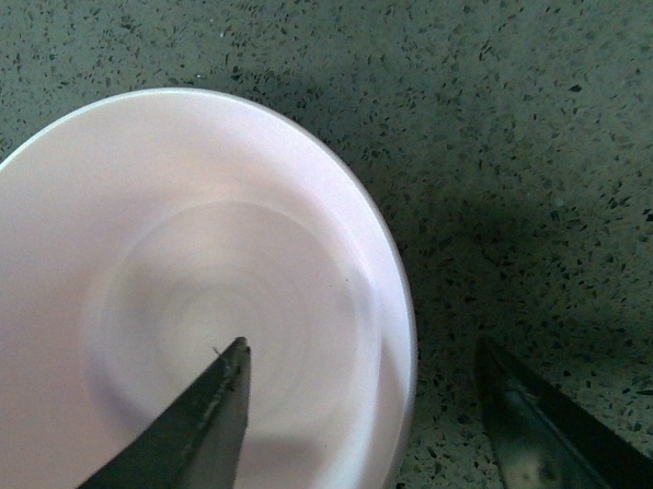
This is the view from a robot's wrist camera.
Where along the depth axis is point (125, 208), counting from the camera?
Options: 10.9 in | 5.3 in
5.3 in
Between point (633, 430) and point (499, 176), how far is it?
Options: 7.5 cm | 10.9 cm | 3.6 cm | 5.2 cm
7.5 cm
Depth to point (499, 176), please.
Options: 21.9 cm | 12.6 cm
12.6 cm
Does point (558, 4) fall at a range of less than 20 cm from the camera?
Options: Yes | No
Yes
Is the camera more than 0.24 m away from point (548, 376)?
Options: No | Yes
No
